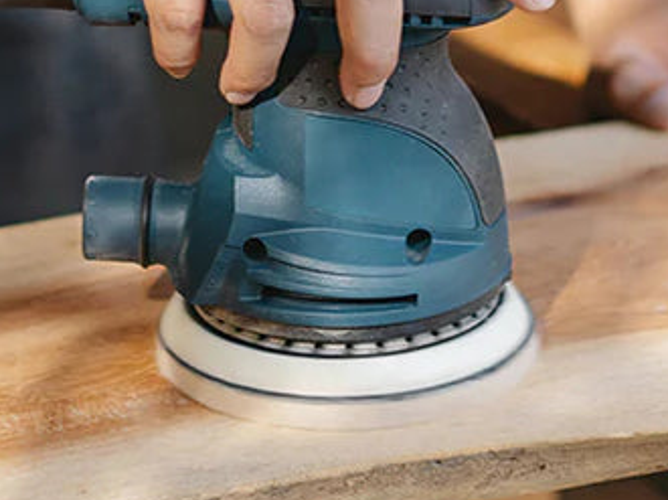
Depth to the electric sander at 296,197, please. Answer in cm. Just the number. 87.8
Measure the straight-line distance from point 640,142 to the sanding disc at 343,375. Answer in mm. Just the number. 247
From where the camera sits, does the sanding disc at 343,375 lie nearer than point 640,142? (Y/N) Y
